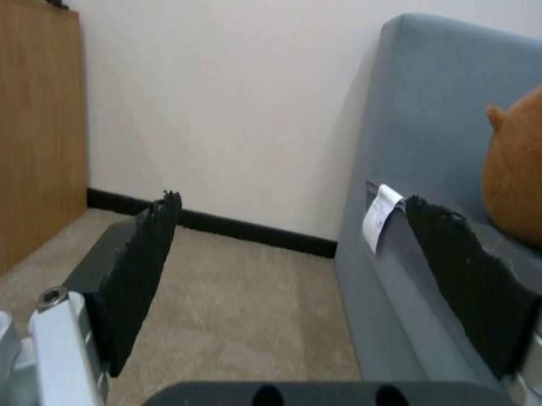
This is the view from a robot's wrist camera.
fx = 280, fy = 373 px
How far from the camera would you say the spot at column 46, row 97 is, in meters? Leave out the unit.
0.67
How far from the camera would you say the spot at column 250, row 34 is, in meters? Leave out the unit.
0.77
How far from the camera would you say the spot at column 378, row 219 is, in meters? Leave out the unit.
0.51
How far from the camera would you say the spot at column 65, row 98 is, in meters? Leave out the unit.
0.73
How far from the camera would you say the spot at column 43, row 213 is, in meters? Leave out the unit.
0.70
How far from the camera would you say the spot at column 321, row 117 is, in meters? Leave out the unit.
0.83
